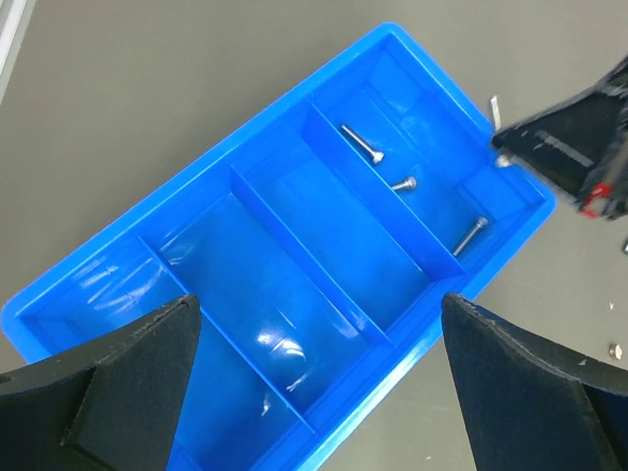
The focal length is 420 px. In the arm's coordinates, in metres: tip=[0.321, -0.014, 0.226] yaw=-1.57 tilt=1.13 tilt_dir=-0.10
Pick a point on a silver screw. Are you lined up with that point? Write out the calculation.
Silver screw: pixel (377, 155)
Where the gripper would land, going straight down: (274, 333)
Offset right in the picture ~ 0.089 m
Offset up in the picture ~ 0.160 m
Picture right, in the arm's axes = (cos(yaw), sin(yaw)) = (cos(-1.57), sin(-1.57)) = (0.001, -1.000)
Picture up, in the arm's axes = (-sin(yaw), cos(yaw)) = (1.000, 0.001)
Move = offset right * picture right + offset up * picture up = 0.089 * (0.001, -1.000) + 0.160 * (1.000, 0.001) = (0.160, -0.089) m
Goal = tip + move = (0.321, -0.014) + (0.160, -0.089) = (0.481, -0.103) m
Length of the move = sqrt(0.160**2 + (-0.089)**2) = 0.183 m
Lined up (within 0.02 m)? 0.183 >= 0.02, so no
